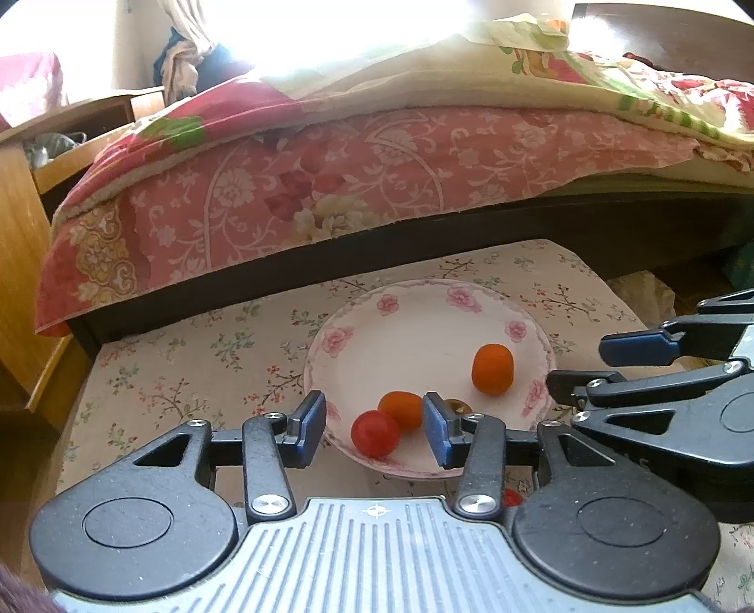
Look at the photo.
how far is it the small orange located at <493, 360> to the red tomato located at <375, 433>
About 9.5 centimetres.
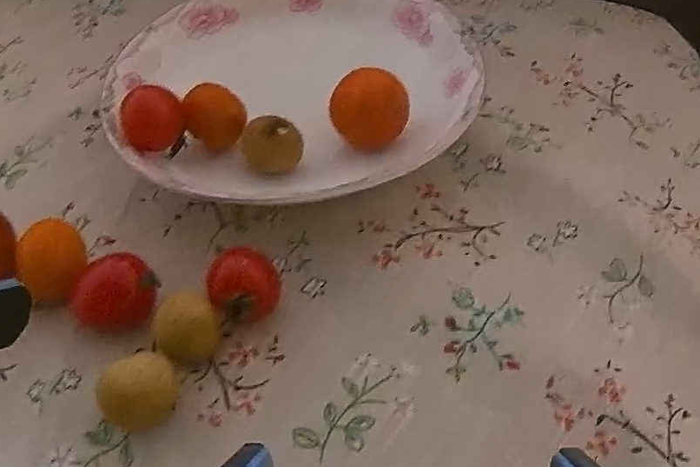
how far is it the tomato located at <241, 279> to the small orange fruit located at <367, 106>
About 9.6 centimetres.
